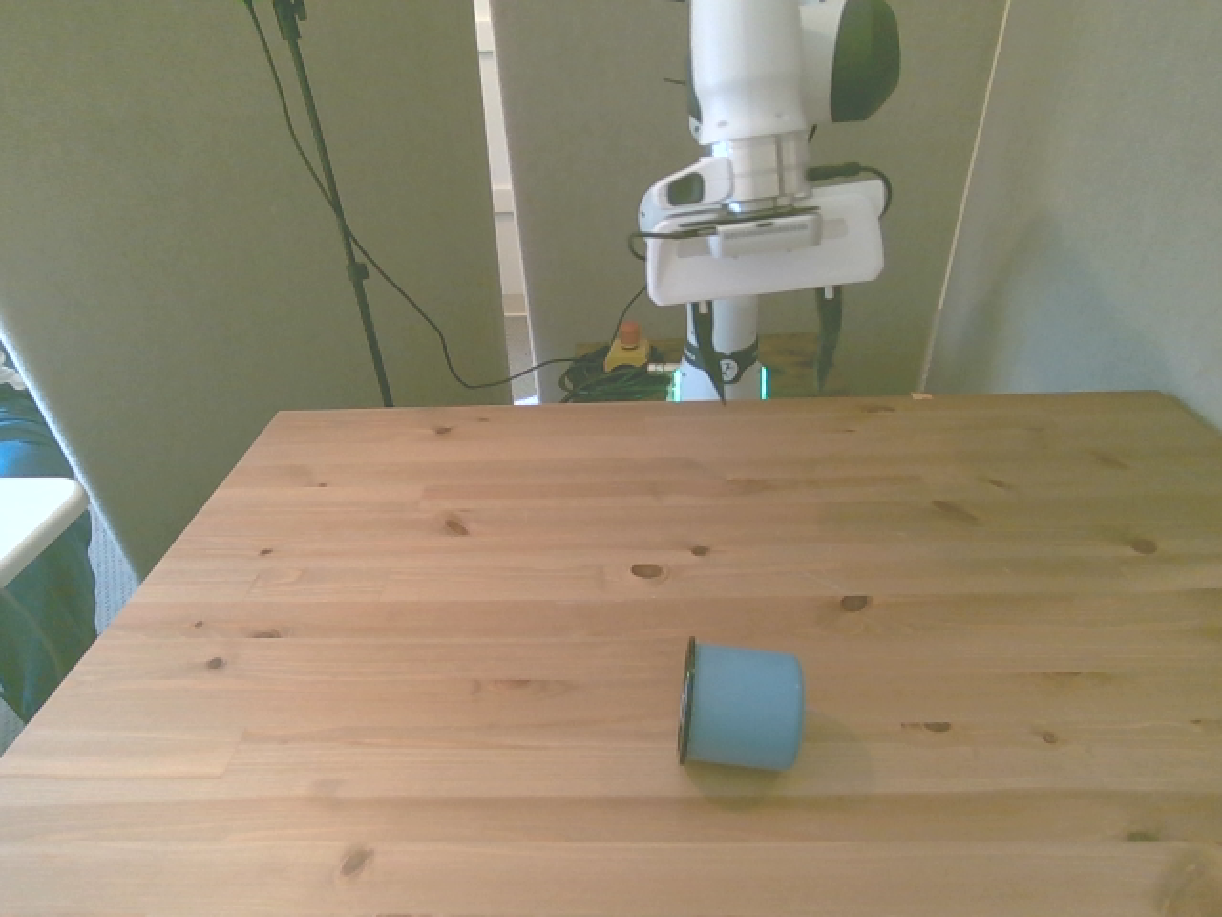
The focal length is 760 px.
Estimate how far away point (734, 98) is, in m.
0.578
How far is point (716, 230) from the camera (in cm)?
63.4
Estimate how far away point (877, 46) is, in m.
0.616
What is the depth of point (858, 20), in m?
0.617
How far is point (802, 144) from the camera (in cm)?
59.1
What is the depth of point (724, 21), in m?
0.558
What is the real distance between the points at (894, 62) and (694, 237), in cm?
21.9
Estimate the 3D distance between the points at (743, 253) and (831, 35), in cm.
18.8
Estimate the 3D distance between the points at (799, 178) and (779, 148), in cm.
3.0
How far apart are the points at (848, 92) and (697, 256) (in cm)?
18.6
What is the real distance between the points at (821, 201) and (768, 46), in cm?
12.5
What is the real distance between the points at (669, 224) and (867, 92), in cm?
20.2
